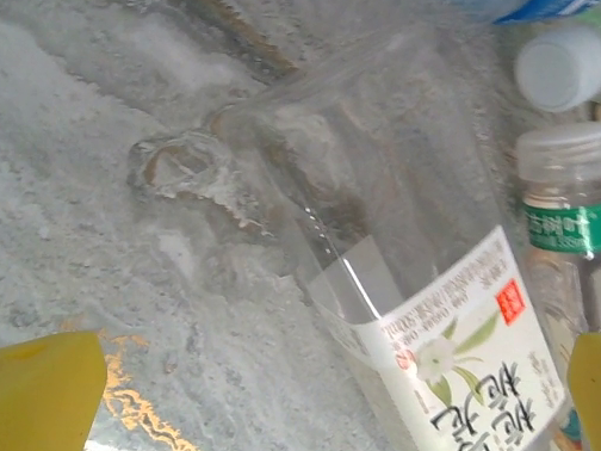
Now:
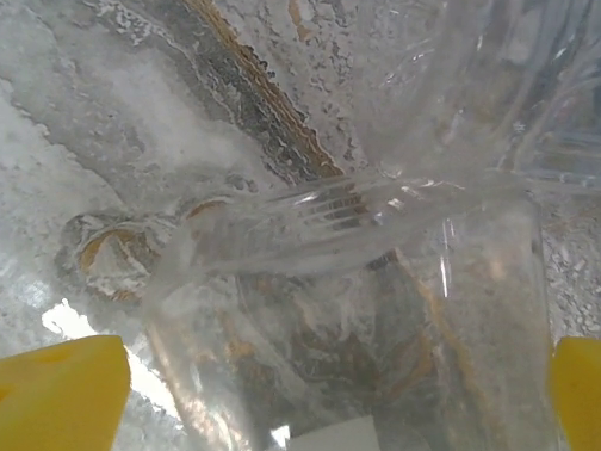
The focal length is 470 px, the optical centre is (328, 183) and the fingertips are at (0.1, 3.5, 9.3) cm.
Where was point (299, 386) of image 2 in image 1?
[320, 228]
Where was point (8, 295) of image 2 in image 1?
[101, 218]
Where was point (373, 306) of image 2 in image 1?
[347, 160]
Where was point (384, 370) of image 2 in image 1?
[368, 201]
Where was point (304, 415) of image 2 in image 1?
[329, 248]
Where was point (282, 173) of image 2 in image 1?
[264, 80]
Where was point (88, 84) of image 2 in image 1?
[118, 46]
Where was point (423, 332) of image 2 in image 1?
[385, 170]
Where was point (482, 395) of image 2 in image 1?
[432, 203]
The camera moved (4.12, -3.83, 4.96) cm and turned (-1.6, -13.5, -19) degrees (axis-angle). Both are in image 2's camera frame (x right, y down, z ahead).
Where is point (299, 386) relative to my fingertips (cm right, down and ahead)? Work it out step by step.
In image 1: (320, 228)
Lens distortion: small
Without the rotation = (320, 228) rotated by (1.6, 13.5, 19) degrees = (418, 229)
Shift in y = 229 - 386 = -157 px
Pixels from centre = 229 - 183 = 46 px
Depth = (focal length · move down - pixels from centre · move ahead) / shift = (470 · (-3.83) - 46 · 4.96) / (-157) = (-1800.1 - 228.16) / (-157) = -2028.26 / (-157) = 12.9 cm
Right of the camera = (x - centre x) · depth / focal length = (299 - 328) · 12.9 / 470 = -0.8 cm
Down from the camera = (y - centre y) · depth / focal length = (386 - 183) · 12.9 / 470 = 5.6 cm
From the fingertips = (right, down, depth) - fingertips = (-0.8, 5.6, 12.9) - (0.1, 3.5, 9.3) = (-0.9, 2.1, 3.6) cm
Between the fingers? no
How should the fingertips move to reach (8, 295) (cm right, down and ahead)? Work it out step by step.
In image 1: (101, 218)
Lens distortion: small
Without the rotation = (101, 218) rotated by (1.6, 13.5, 19) degrees = (227, 150)
Shift in x = 227 - 8 = 219 px
Pixels from centre = 227 - 328 = -101 px
Depth = (focal length · move right - pixels from centre · move ahead) / shift = (470 · 4.12 - (-101) · 4.96) / 219 = (1936.4 - (-500.96)) / 219 = 2437.36 / 219 = 11.1 cm
Right of the camera ≈ -7.7 cm
Down from the camera ≈ 2.7 cm
From the fingertips = (right, down, depth) - fingertips = (-7.7, 2.7, 11.1) - (0.1, 3.5, 9.3) = (-7.8, -0.8, 1.8) cm
Between the fingers? no
